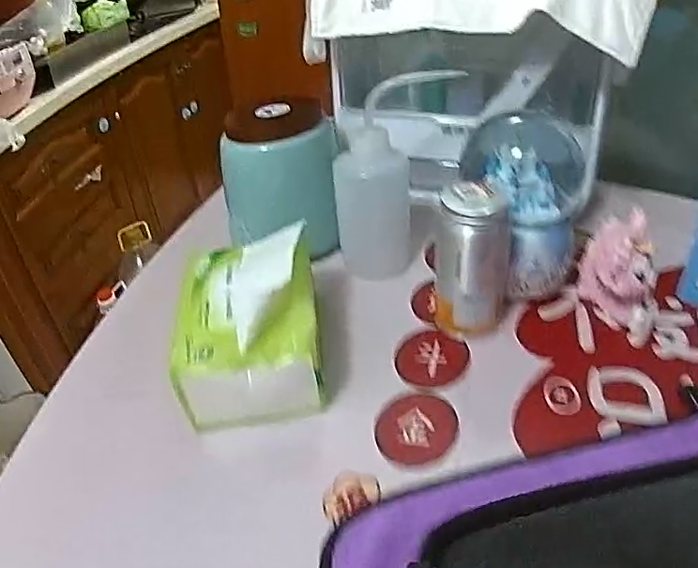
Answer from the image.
Input: What's the camera's distance to the tissue pack near (246, 345)? (Unit: cm) Roughly is fine.
Output: About 37 cm.
Input: What depth would a depth sensor at the camera report for the spot at (513, 471)? (Unit: cm) Roughly is fine.
Output: About 33 cm.
Input: need distance the tissue pack near (246, 345) to the spot at (372, 46)
(Unit: cm) Roughly is fine.
Output: About 28 cm.
Input: What's the 3D distance the printed tablecloth near (100, 551) to the spot at (304, 219)? (Unit: cm) Roughly is fine.
Output: About 31 cm.
